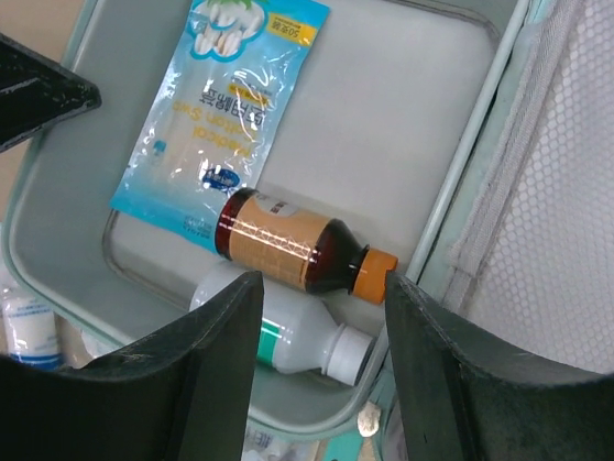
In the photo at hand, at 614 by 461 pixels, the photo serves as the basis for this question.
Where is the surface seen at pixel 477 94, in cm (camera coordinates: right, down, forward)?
(10.0, -8.0, 24.8)

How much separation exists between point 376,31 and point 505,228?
16.8 centimetres

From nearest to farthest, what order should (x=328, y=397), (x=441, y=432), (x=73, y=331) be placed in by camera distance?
(x=441, y=432) → (x=328, y=397) → (x=73, y=331)

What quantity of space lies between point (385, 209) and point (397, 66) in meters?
0.089

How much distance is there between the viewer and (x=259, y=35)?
0.278 m

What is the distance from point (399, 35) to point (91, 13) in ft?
0.586

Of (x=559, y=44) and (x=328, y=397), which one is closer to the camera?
(x=559, y=44)

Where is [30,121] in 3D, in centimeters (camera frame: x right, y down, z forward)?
(-14.0, -5.5, 22.3)

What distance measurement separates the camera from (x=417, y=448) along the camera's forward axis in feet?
0.313

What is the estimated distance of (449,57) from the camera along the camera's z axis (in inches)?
10.02

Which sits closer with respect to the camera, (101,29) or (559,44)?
(559,44)

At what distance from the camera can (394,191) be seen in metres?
0.263

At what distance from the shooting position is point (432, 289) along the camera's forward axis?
6.76 inches

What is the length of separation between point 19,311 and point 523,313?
31.9cm

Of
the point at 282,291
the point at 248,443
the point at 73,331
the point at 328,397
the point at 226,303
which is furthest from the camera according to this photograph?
the point at 73,331

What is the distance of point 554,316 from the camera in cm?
16.6

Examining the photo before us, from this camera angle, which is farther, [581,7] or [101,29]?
[101,29]

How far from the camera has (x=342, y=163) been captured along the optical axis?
272 mm

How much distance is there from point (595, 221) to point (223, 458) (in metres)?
0.160

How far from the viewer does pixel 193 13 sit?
29.0cm

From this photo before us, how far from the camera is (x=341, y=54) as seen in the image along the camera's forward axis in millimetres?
274

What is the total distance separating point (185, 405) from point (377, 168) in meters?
0.216

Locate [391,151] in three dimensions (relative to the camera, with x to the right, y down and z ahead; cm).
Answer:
(5.2, -4.9, 26.3)
